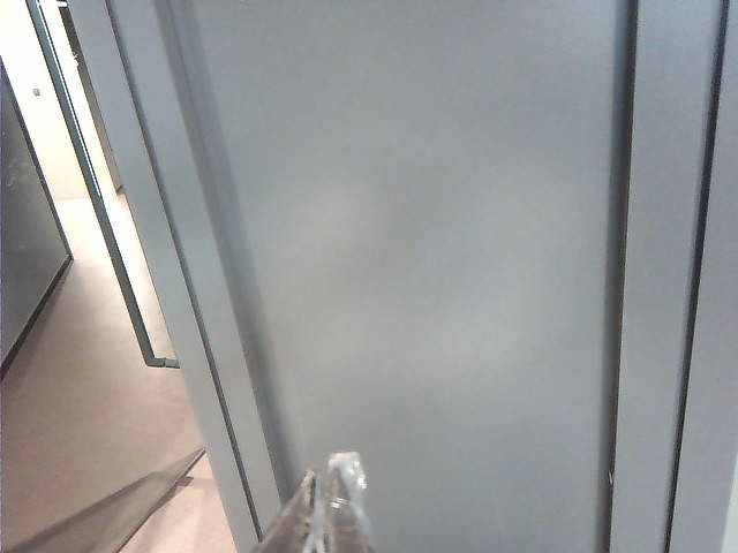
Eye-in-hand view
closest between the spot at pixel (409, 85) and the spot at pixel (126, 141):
spot at pixel (409, 85)
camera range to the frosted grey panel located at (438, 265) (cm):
26.2
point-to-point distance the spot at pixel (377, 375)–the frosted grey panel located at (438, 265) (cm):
8.1
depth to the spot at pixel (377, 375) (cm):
30.3
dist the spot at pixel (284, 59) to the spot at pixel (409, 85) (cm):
6.2
